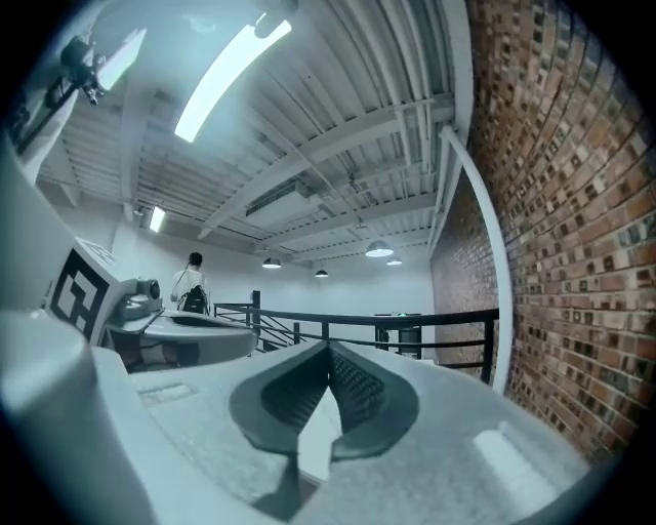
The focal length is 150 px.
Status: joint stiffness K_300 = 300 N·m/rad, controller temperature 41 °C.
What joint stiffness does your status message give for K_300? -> 300 N·m/rad
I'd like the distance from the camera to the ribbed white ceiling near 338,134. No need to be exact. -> 1.4 m
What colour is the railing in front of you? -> The railing is black.
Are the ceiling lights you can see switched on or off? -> Switched on
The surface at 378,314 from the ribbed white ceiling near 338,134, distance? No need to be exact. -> 6.0 m
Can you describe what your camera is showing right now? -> A wide-angle view over my gripper shows a large room with a beamed ceiling and hanging lamps, a brick wall on the right, a dark railing, and a person standing further back on the left.
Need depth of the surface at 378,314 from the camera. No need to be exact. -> 6.0 m
